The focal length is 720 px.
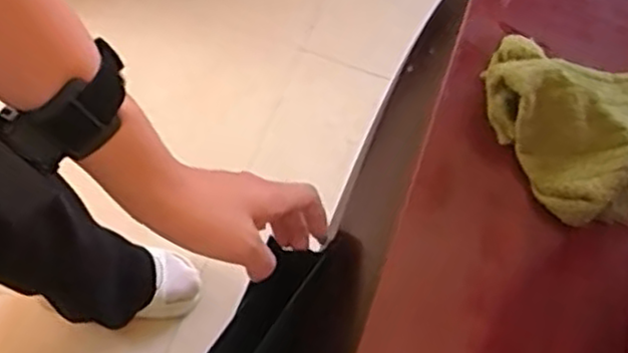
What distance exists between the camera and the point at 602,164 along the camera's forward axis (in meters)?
0.45

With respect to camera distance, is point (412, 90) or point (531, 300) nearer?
point (531, 300)

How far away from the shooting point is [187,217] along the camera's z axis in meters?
0.41

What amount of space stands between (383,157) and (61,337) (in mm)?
790

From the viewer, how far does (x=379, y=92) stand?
140.5cm

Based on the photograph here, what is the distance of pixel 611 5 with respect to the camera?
53.3 centimetres

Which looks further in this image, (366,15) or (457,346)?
(366,15)

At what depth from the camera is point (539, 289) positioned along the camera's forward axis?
0.45 meters

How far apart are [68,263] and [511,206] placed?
58.5 cm

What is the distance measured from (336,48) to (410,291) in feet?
3.47

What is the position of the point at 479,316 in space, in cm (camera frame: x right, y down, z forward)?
(9.8, 8.3, 43.4)

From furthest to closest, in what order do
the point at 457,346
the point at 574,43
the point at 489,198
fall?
the point at 574,43 > the point at 489,198 > the point at 457,346

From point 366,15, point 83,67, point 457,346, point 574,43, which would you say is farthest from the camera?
point 366,15

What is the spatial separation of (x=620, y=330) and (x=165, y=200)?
0.911 feet

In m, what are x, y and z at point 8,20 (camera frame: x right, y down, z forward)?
(-0.141, -0.072, 0.328)

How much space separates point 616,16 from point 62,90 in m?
0.39

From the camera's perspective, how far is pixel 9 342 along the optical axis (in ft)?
3.60

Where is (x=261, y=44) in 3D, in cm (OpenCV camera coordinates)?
(-10.6, -26.6, 144.6)

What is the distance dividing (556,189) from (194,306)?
2.699 feet

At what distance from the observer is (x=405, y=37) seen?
145.6cm

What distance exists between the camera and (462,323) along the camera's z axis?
1.413 feet

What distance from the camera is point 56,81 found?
353mm

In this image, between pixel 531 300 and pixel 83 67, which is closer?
pixel 83 67
